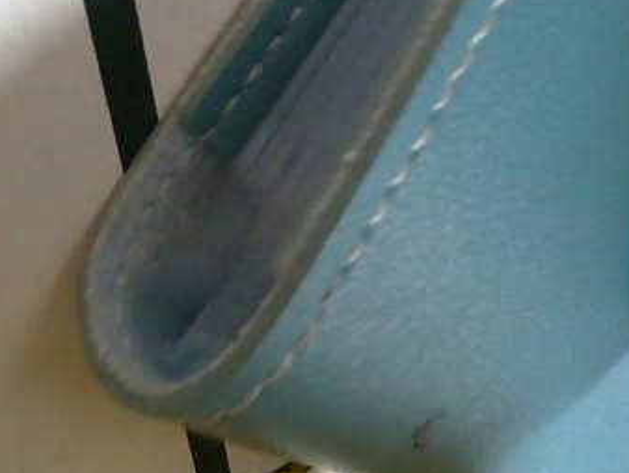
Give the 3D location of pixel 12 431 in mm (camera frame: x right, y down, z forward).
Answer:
(-26, 16, 62)

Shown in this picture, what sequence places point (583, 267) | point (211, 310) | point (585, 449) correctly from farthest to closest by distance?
point (585, 449) > point (583, 267) > point (211, 310)

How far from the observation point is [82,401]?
6.6 centimetres

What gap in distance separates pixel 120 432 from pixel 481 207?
0.130ft

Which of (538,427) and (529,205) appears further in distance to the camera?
(538,427)

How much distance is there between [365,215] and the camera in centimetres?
5.2

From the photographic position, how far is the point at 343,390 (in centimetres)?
5.9

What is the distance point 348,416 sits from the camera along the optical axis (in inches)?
2.41

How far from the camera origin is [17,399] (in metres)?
0.06

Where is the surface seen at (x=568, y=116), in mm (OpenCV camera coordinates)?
(22, -10, 64)

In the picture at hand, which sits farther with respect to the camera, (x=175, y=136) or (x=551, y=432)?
(x=551, y=432)

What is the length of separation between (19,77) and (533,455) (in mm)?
70

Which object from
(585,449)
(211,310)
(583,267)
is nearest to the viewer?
(211,310)

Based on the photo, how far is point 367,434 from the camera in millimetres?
65

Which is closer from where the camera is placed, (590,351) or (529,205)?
(529,205)

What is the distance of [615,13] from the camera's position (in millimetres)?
62

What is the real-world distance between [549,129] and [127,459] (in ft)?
0.16

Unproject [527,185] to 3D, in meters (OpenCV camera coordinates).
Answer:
(0.018, -0.004, 0.064)

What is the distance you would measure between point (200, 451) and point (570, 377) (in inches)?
1.70

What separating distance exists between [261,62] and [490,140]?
0.063 ft

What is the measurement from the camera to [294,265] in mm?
51

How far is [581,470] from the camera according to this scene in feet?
0.33
